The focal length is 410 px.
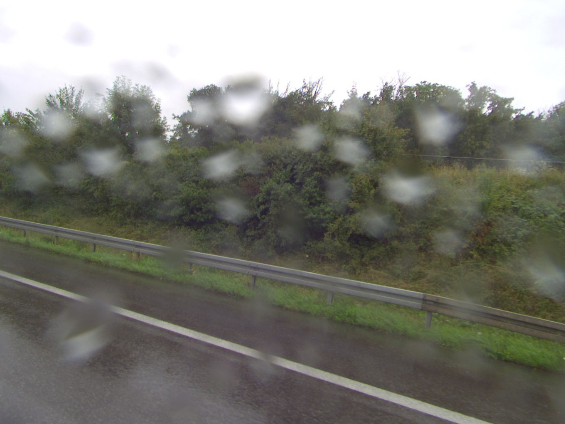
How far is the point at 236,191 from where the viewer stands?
51.8 feet

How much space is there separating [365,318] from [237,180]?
8416 mm

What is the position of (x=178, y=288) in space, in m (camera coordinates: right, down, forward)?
(-2.68, 1.90, 10.30)

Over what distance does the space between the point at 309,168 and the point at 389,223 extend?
304 cm

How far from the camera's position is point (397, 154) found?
43.9ft

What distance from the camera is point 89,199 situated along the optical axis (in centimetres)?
1902

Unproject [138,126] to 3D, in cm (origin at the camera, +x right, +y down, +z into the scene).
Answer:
(-668, -379, 1862)

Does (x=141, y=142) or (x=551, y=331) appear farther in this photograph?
(x=141, y=142)

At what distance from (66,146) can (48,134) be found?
149cm

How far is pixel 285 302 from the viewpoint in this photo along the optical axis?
29.6 feet

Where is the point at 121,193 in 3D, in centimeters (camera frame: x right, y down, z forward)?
(-707, -77, 1748)

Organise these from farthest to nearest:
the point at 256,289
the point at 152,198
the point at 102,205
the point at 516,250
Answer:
1. the point at 102,205
2. the point at 152,198
3. the point at 516,250
4. the point at 256,289

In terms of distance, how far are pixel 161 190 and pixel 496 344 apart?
475 inches

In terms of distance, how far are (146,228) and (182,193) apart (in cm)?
233

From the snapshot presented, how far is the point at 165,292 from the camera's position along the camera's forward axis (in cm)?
1079

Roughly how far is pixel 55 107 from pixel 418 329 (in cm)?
2308

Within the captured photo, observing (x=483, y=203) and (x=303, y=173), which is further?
(x=303, y=173)

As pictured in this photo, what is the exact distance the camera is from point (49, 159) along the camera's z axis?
66.5ft

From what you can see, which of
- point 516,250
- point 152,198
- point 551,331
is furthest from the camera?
point 152,198

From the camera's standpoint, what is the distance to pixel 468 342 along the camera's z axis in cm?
745

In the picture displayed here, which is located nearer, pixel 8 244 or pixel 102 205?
pixel 8 244

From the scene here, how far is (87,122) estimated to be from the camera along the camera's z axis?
22369mm

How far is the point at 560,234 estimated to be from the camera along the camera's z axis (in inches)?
465
